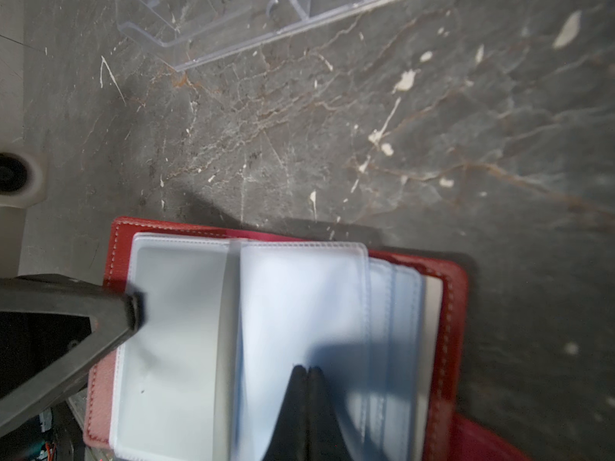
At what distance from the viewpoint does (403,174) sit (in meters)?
0.084

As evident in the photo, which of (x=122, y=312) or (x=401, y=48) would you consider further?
(x=122, y=312)

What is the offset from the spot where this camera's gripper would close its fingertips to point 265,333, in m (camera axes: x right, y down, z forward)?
(-0.016, -0.012, 0.009)

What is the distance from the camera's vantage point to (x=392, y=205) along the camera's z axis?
0.281 feet

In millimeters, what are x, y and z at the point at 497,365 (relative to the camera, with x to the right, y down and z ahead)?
(52, 35, 71)

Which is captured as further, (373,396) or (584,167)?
(373,396)

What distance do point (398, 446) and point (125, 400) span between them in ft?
0.413

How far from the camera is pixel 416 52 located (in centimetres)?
8.0

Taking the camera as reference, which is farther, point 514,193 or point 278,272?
point 278,272

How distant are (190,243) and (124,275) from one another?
4.3 centimetres

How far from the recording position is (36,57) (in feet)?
1.169

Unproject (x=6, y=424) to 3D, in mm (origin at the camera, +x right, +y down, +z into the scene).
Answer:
(-128, 77, 110)

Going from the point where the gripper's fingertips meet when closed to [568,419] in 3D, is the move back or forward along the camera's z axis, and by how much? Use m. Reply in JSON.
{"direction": "back", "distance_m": 0.032}

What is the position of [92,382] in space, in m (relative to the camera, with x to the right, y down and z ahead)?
(-0.111, 0.073, 0.133)

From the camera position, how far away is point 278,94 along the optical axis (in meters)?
0.112

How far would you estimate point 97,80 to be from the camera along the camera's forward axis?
23.0 centimetres

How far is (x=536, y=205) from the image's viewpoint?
2.57 inches

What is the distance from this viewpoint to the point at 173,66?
0.159 metres

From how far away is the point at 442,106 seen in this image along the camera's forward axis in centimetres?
7.7

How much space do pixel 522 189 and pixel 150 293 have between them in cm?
14.7

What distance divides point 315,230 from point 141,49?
0.187 meters

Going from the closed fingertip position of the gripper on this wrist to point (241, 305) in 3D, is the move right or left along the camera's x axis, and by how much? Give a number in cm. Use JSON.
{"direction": "left", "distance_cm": 2.7}

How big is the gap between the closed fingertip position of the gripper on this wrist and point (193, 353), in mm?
56

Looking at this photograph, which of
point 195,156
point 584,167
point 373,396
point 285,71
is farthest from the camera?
point 195,156

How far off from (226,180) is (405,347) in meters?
0.107

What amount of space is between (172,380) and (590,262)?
153 millimetres

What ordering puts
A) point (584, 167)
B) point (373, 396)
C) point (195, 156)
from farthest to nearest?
point (195, 156) > point (373, 396) > point (584, 167)
